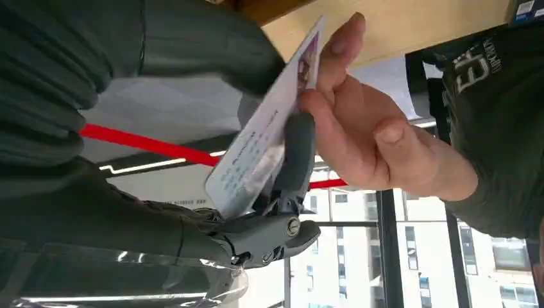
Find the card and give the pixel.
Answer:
(263, 141)

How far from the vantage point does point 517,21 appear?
451 millimetres

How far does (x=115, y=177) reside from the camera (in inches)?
171.95

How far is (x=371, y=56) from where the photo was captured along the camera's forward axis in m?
0.544

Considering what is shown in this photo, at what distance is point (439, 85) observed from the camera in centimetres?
96.6
